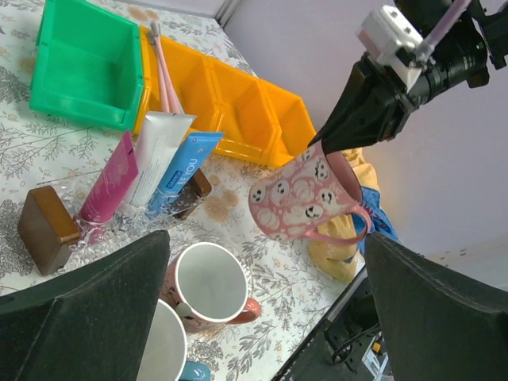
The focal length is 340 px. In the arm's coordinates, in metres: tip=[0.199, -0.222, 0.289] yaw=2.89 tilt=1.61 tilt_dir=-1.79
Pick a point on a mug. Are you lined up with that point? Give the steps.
Mug: at (309, 192)
Where the gripper would land if it went straight down: (90, 379)
Error right in the picture ≈ 0.127 m
Error up in the picture ≈ 0.173 m
Picture right, in the arm's axes = (cos(yaw), sin(yaw)) = (cos(2.89), sin(2.89)) = (-0.969, 0.249)
Picture up, in the arm's axes = (-sin(yaw), cos(yaw)) = (-0.249, -0.969)
Move = error right × picture right + error up × picture up = 0.127 × (-0.969, 0.249) + 0.173 × (-0.249, -0.969) = (-0.166, -0.136) m
New position = tip + move = (0.199, -0.222) + (-0.166, -0.136) = (0.033, -0.358) m
Length of the move = √((-0.166)² + (-0.136)²) = 0.215 m
Lined up (within 0.02 m)? 0.215 ≥ 0.02, so no
